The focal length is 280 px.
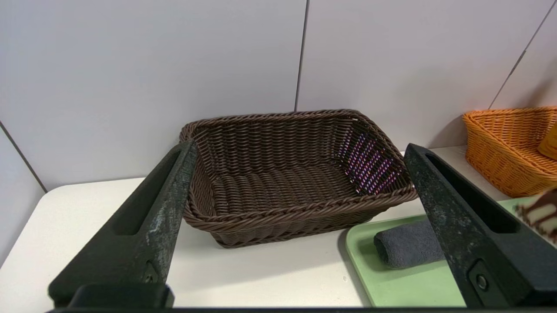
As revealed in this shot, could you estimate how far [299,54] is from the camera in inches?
15.68

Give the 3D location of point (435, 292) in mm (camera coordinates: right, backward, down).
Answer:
(193, -340, 165)

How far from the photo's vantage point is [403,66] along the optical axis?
1.467 ft

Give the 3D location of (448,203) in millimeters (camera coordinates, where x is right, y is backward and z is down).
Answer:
(56, -91, 15)

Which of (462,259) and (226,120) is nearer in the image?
(462,259)

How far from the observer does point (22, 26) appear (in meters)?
0.306

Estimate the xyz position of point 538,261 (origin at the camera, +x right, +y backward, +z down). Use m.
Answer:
(0.062, -0.066, 0.025)

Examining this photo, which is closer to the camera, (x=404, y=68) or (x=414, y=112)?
(x=404, y=68)

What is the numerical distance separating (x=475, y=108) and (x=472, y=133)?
6.4cm

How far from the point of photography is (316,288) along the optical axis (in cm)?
34.0

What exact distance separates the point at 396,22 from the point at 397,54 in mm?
49

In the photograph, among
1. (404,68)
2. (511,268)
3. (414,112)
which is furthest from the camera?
(414,112)

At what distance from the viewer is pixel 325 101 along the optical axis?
457 millimetres

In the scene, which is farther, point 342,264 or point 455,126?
point 455,126

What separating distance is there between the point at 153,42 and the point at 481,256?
0.383 metres

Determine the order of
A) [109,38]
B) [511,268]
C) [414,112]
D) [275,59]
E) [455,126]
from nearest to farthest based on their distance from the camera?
1. [511,268]
2. [109,38]
3. [275,59]
4. [414,112]
5. [455,126]

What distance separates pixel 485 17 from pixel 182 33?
0.446 m

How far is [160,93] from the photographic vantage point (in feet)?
1.271

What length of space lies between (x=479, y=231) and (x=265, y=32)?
35.4 centimetres

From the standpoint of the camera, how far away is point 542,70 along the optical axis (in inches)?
20.46

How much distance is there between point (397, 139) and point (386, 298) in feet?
1.038

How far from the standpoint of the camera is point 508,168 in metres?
0.462

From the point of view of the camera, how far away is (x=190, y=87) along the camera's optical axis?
392mm
